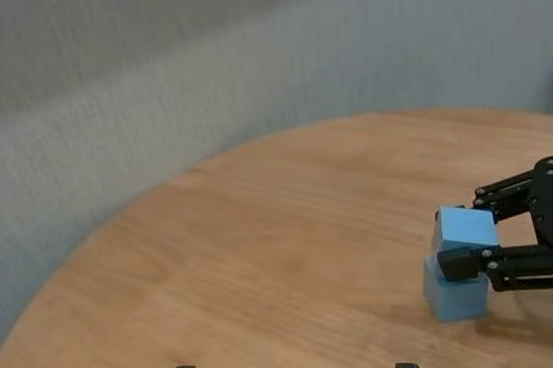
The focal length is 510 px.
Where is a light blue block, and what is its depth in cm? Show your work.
Position in the image: (458, 226)
Endpoints: (435, 230), (493, 223)
Apparent size = √((493 - 435)² + (230 - 223)²) = 58 px
Physical size ≈ 3.4 cm
Distance from the camera = focal length × physical size / apparent size = 510 × 3.4 / 58 = 29.9 cm
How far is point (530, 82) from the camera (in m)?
1.016
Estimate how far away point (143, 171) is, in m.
0.501
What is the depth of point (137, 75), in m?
0.459
